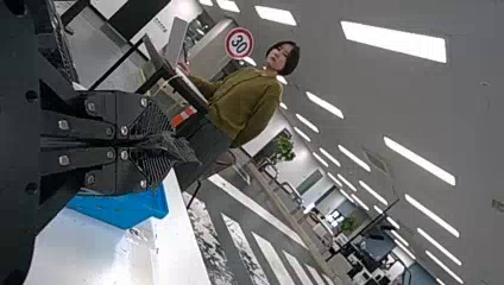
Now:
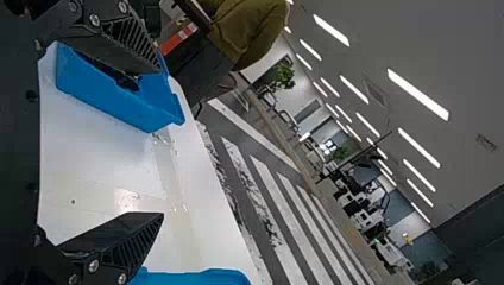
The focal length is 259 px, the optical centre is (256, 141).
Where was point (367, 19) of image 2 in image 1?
[357, 93]
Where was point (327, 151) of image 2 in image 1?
[334, 223]
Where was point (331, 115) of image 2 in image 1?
[334, 185]
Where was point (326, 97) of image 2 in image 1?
[327, 167]
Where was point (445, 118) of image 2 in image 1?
[452, 183]
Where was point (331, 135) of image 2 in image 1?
[336, 206]
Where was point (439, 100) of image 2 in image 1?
[442, 165]
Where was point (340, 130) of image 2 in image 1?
[345, 199]
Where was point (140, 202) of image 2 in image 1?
out of view
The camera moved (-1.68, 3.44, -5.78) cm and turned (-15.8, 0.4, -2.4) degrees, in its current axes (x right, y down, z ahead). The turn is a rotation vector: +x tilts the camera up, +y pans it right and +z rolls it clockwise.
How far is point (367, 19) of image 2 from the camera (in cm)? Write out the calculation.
Same point in image 1: (357, 93)
Lens distortion: small
Without the rotation = (357, 93) rotated by (15.8, -0.4, 2.4) degrees = (368, 18)
Shift in x = 368 - 367 = 1 px, too small to triangulate
Depth ≈ 398.5 cm
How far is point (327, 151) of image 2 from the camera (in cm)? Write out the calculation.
Same point in image 1: (334, 223)
Lens distortion: small
Without the rotation = (334, 223) rotated by (15.8, -0.4, 2.4) degrees = (326, 152)
Shift in x = 326 - 327 = -1 px, too small to triangulate
Depth ≈ 701.9 cm
